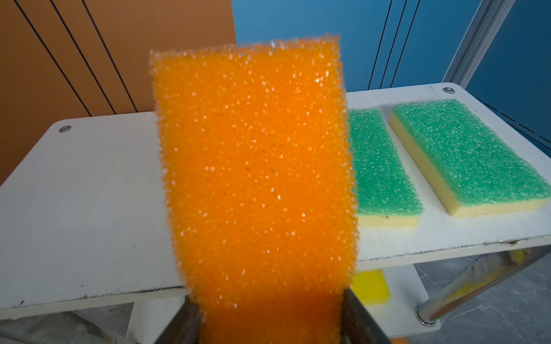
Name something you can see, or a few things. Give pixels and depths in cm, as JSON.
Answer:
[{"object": "shelf", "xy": [69, 192], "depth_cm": 21.0}, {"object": "orange-topped sponge", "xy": [253, 173], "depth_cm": 8.2}]

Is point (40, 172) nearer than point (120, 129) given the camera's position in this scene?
Yes

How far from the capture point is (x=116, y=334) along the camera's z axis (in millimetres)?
324

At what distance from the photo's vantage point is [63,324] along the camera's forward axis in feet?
0.797

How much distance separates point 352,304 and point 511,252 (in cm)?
25.4

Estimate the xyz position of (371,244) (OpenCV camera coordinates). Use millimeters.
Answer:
(67, 47, 172)

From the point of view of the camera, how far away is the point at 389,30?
510 mm

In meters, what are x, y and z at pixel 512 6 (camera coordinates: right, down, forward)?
(0.521, -0.342, 0.516)

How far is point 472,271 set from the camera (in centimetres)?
28.7

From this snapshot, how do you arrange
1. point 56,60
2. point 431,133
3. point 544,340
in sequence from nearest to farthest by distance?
point 431,133
point 56,60
point 544,340

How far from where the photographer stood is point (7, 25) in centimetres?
30.0

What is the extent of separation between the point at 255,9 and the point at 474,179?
38.3 cm

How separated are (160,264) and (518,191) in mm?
258

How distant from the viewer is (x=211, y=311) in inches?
3.17

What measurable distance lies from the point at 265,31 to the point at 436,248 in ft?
1.326

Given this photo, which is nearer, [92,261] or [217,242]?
[217,242]

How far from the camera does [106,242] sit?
178mm

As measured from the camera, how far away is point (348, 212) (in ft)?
0.294
